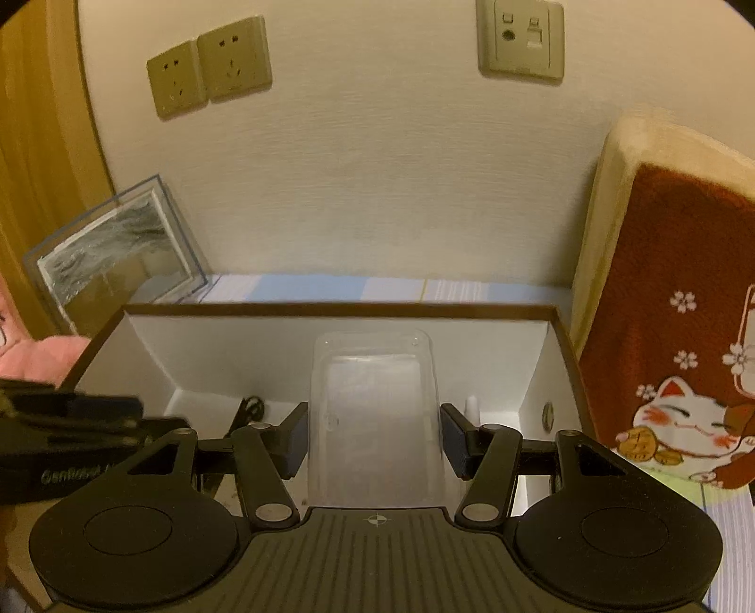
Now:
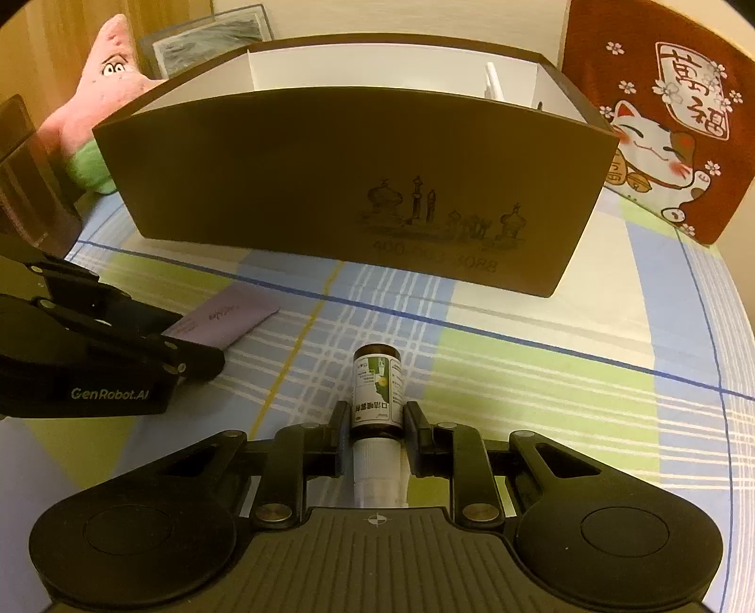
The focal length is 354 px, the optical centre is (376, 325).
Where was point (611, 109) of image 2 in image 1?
[654, 388]
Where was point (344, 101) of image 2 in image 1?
out of view
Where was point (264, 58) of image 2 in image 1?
[146, 326]
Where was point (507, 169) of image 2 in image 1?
out of view
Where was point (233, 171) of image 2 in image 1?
out of view
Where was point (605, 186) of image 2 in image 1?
hidden
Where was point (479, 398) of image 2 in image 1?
out of view
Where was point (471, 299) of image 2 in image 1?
out of view
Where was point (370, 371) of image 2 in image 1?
out of view
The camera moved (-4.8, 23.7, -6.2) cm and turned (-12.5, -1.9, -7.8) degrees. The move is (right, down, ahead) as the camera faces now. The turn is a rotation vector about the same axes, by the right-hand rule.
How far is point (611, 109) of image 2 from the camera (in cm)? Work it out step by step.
In image 1: (654, 388)
Lens distortion: too large to triangulate
Estimated depth ≈ 23.5 cm
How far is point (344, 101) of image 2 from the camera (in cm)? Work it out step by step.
In image 1: out of view, so can't triangulate
Estimated depth ≈ 13.7 cm
